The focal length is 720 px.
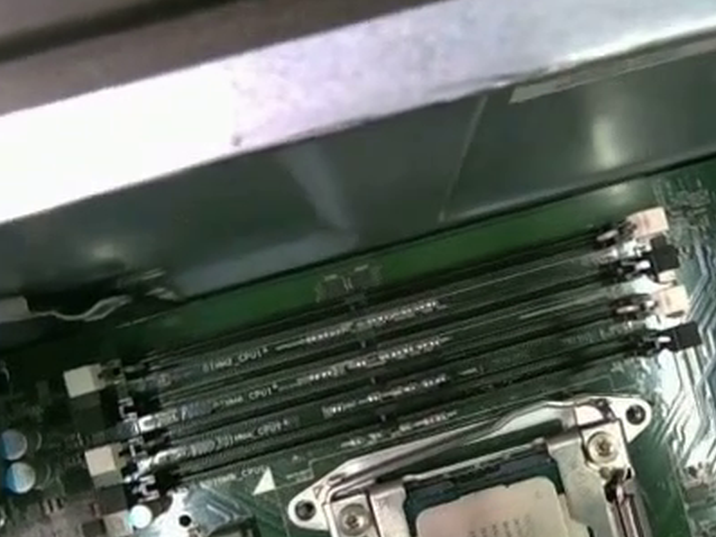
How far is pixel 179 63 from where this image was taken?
0.049m

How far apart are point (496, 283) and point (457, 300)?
1.2cm

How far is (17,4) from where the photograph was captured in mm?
49

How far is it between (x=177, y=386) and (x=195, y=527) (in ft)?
0.128

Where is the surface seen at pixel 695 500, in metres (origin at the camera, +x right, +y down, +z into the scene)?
(0.095, 0.065, 0.188)

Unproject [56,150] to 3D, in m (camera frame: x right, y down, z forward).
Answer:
(-0.020, -0.008, 0.049)

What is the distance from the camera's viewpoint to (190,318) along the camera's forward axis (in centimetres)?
20.0

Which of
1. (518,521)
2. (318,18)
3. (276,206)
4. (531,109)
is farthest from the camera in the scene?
(518,521)

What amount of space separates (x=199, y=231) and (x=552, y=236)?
0.332ft

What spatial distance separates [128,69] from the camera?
4.9 centimetres

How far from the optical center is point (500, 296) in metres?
0.194

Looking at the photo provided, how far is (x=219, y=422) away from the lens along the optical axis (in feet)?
0.642

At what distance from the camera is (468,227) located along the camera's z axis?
0.197 m

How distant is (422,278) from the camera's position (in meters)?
0.196

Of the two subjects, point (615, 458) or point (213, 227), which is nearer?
point (213, 227)

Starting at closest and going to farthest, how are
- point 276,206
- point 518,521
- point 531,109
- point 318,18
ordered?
point 318,18, point 531,109, point 276,206, point 518,521

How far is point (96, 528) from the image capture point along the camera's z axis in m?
0.197

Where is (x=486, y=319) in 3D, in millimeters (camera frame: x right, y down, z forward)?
(35, 14, 194)

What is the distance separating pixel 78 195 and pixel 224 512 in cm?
16.4

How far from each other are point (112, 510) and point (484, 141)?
131mm

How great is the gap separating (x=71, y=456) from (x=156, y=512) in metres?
0.029

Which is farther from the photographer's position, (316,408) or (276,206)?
(316,408)

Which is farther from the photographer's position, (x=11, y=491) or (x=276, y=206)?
(x=11, y=491)
